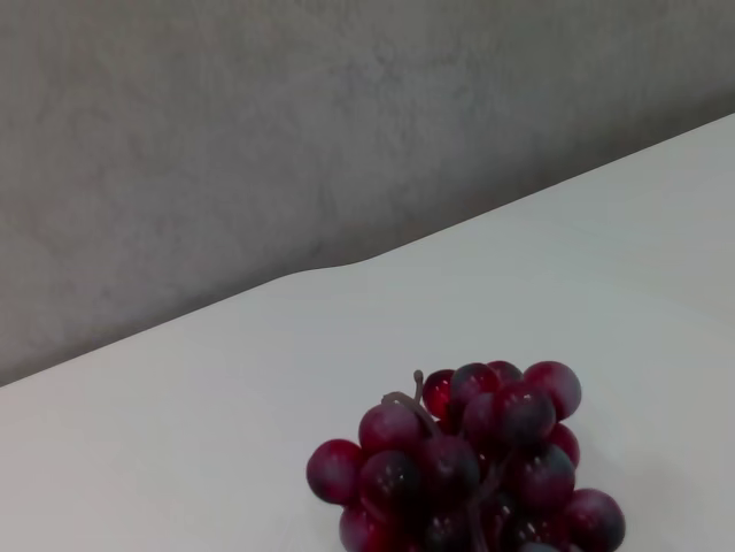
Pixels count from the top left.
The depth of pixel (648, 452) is 27.3 cm.
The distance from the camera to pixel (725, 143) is 46.4 cm.
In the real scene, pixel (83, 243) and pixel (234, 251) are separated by 8.4 cm, point to point.
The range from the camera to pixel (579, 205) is 43.4 cm.
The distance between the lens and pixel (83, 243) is 38.7 cm.
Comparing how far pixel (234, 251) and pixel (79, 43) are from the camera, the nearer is pixel (79, 43).
